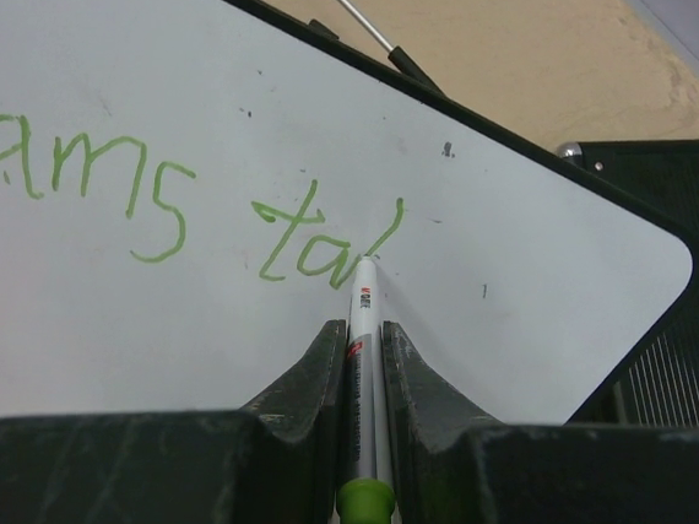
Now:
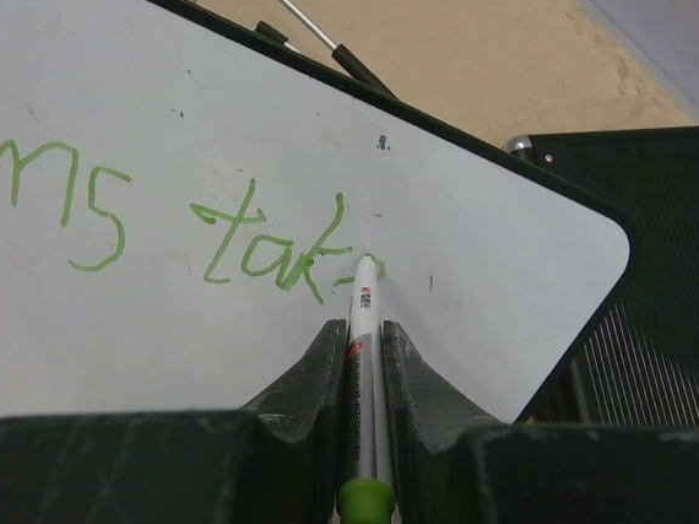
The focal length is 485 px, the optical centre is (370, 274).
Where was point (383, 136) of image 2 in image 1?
[448, 143]
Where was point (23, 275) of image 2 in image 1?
[87, 264]
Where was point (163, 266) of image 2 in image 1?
[221, 262]
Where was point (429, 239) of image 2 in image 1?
[486, 248]
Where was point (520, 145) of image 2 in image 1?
[569, 152]
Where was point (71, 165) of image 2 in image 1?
[139, 159]
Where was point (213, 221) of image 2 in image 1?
[273, 220]
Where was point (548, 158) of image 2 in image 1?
[598, 167]
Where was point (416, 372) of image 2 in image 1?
on the gripper
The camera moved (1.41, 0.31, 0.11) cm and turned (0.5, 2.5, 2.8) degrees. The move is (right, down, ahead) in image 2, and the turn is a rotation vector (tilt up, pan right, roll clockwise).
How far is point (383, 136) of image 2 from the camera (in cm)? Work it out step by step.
In image 1: (448, 143)
Lens distortion: small
With the camera's turn undone = (448, 143) rotated by (-0.5, -2.5, -2.8) degrees = (420, 145)
Disparity in x = 420 − 383 = 37 px
Pixels from centre = 420 − 370 = 50 px
Depth = (focal length × move right − pixels from centre × move ahead) / disparity = (485 × 1.41 − 50 × 0.11) / 37 = (683.85 − 5.5) / 37 = 678.35 / 37 = 18.3 cm
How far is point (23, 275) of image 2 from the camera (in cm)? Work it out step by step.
In image 1: (87, 264)
Lens distortion: small
With the camera's turn undone = (87, 264) rotated by (-0.5, -2.5, -2.8) degrees = (58, 283)
Disparity in x = 58 − 23 = 35 px
Pixels from centre = 58 − 370 = -312 px
Depth = (focal length × move right − pixels from centre × move ahead) / disparity = (485 × 1.41 − (-312) × 0.11) / 35 = (683.85 − (-34.32)) / 35 = 718.17 / 35 = 20.5 cm
